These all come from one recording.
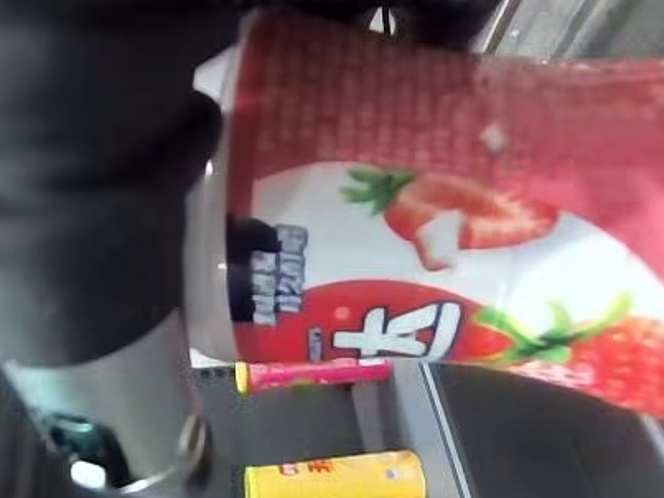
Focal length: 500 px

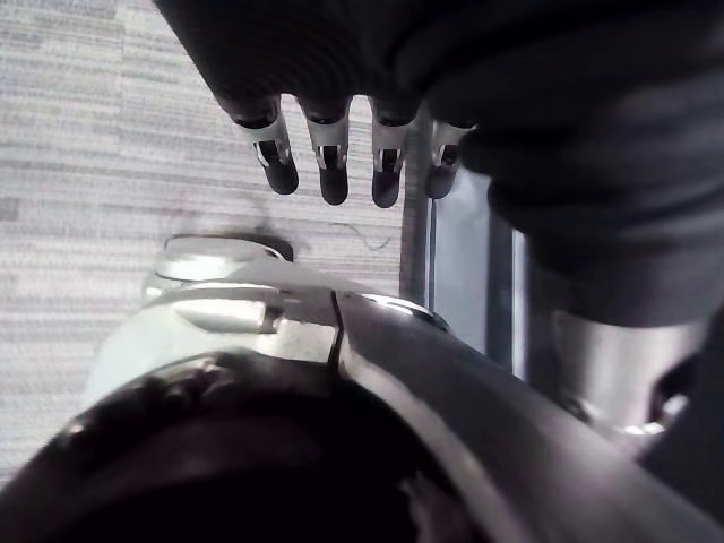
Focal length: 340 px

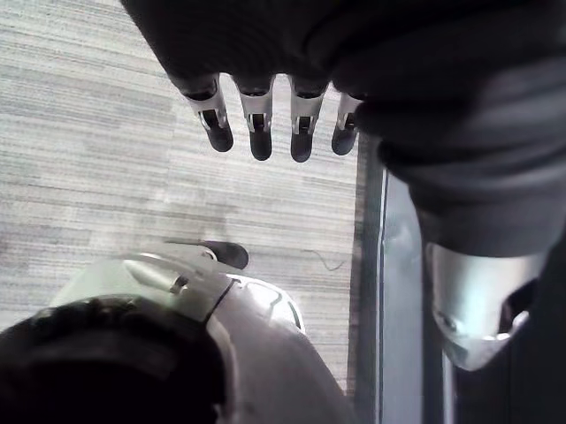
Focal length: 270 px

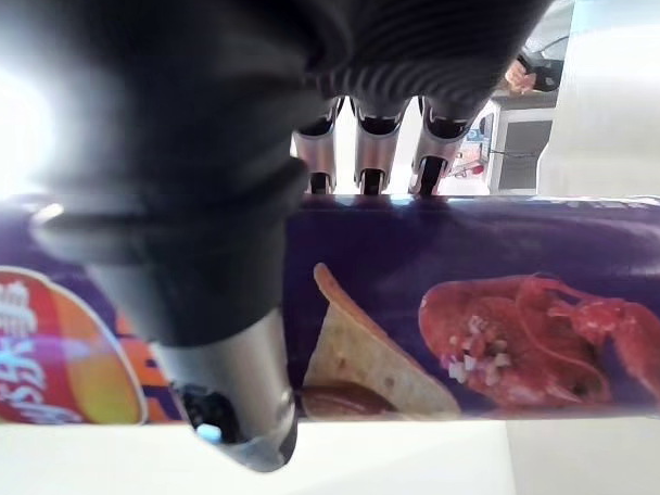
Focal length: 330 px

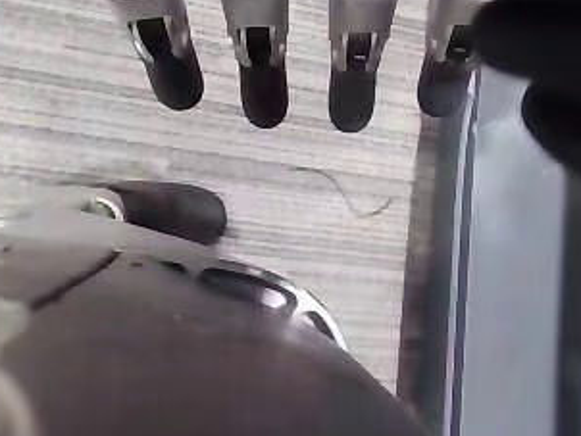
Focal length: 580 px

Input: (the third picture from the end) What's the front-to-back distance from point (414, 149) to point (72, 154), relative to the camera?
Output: 49.1 cm.
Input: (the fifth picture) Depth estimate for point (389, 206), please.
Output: Around 63.4 cm.
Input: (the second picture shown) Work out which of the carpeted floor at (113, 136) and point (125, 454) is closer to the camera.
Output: Point (125, 454) is nearer the lens.
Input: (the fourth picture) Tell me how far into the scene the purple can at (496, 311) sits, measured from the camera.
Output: 8.9 cm, roughly.
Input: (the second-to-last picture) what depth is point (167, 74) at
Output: About 4.0 cm from the camera.
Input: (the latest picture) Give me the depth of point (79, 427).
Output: Close to 7.2 cm.
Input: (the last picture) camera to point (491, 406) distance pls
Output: Estimated at 48.2 cm.
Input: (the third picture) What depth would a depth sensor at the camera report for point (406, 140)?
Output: Depth: 6.5 cm.
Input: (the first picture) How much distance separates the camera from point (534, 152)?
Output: 8.0 cm, roughly.
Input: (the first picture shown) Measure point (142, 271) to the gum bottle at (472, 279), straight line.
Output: I get 5.1 cm.
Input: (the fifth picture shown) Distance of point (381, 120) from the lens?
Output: I'd estimate 64.7 cm.
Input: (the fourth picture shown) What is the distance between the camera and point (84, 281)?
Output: Somewhere near 8.2 cm.
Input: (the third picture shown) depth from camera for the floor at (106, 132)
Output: It's 57.7 cm away.
